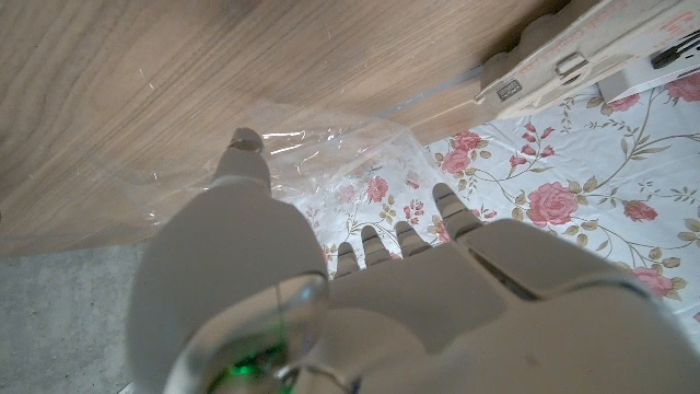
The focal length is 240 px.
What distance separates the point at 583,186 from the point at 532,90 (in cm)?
35.8

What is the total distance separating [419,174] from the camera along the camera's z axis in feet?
2.053

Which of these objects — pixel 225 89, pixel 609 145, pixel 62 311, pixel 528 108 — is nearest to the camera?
pixel 225 89

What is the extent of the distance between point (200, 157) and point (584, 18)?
438 mm

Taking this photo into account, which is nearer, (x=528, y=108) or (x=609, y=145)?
(x=528, y=108)

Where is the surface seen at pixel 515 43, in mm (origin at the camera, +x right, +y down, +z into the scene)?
(198, -169, 282)

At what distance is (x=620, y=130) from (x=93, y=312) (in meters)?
1.355

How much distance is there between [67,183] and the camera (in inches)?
12.88

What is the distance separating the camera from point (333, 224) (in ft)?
2.412

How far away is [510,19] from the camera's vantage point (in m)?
0.242

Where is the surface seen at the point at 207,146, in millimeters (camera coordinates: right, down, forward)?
(-184, -70, 327)

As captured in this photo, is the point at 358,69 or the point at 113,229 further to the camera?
the point at 113,229

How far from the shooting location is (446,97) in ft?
1.231

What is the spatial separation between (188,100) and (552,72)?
1.147 ft

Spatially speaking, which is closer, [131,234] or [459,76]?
[459,76]

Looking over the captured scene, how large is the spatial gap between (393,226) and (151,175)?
52.0 centimetres

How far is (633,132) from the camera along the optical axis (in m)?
0.445

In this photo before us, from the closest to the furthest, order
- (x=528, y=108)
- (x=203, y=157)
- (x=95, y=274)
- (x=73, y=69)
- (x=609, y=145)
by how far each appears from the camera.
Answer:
(x=73, y=69)
(x=528, y=108)
(x=203, y=157)
(x=609, y=145)
(x=95, y=274)

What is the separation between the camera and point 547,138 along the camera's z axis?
0.501 metres

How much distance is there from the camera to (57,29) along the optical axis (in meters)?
0.146

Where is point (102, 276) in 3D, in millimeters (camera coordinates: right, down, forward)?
(-758, 211, 764)

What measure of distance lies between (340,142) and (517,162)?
40.3 cm

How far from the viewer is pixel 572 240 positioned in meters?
0.483
